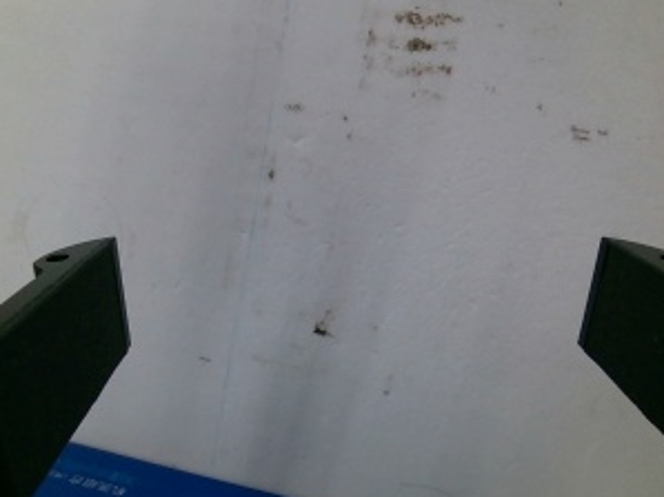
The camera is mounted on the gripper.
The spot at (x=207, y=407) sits 23.2 centimetres from the camera.
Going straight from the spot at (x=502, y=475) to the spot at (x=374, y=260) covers 12.0 centimetres.
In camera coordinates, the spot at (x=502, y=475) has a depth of 23.2 centimetres.
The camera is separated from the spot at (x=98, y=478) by 22.0 centimetres.
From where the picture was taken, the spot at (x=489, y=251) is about 22.1 centimetres away.
